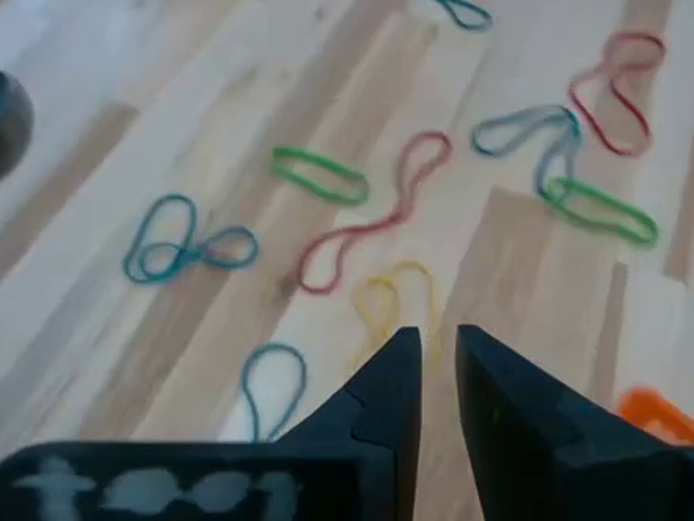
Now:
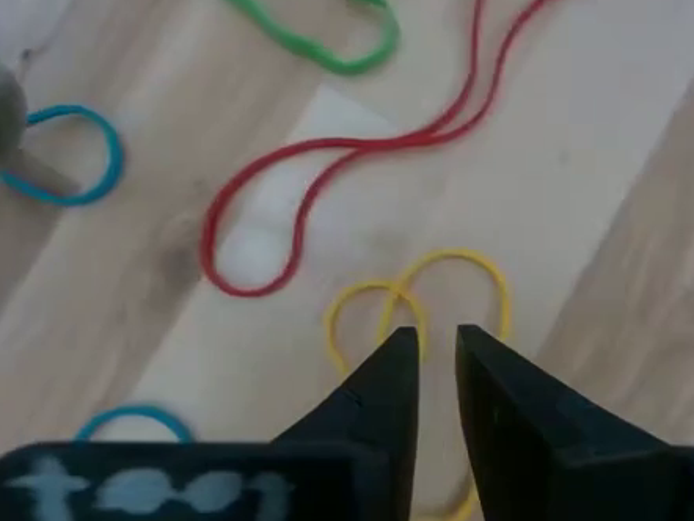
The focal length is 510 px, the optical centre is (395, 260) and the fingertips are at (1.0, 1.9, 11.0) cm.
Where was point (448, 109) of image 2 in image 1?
[394, 211]
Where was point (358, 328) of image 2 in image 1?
[369, 301]
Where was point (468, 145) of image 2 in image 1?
[405, 225]
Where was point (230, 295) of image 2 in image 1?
[310, 294]
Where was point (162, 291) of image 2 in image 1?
[279, 295]
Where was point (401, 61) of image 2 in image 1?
[372, 198]
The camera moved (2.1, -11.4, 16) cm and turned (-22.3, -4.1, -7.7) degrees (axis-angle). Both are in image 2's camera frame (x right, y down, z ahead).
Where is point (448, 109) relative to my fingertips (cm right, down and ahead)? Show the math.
Match in image 1: (394, 211)
Lens distortion: small
Without the rotation = (394, 211) rotated by (22.3, 4.1, 7.7) degrees = (455, -6)
Shift in y = -6 - 109 = -115 px
Pixels from centre = -6 - 260 = -266 px
Depth = (focal length × move down - pixels from centre × move ahead) / shift = (510 × (-11.4) - (-266) × 16) / (-115) = (-5814 - (-4256)) / (-115) = -1558 / (-115) = 13.5 cm
Right of the camera = (x - centre x) × depth / focal length = (448 - 395) × 13.5 / 510 = 1.4 cm
Down from the camera = (y - centre y) × depth / focal length = (109 - 260) × 13.5 / 510 = -4.0 cm
Offset = (right, down, depth) - fingertips = (1.4, -4.0, 13.5) - (1.0, 1.9, 11.0) = (0.4, -5.9, 2.5) cm
Is that point where the fingertips would close? no
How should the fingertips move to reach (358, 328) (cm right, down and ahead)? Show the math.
Match in image 1: (369, 301)
Lens distortion: small
Without the rotation = (369, 301) rotated by (22.3, 4.1, 7.7) degrees = (414, 96)
Shift in y = 96 - 328 = -232 px
Pixels from centre = 96 - 260 = -164 px
Depth = (focal length × move down - pixels from centre × move ahead) / shift = (510 × (-11.4) - (-164) × 16) / (-232) = (-5814 - (-2624)) / (-232) = -3190 / (-232) = 13.8 cm
Right of the camera = (x - centre x) × depth / focal length = (358 - 395) × 13.8 / 510 = -1.0 cm
Down from the camera = (y - centre y) × depth / focal length = (328 - 260) × 13.8 / 510 = 1.8 cm
Offset = (right, down, depth) - fingertips = (-1.0, 1.8, 13.8) - (1.0, 1.9, 11.0) = (-2.0, -0.1, 2.8) cm
Is that point where the fingertips would close? no
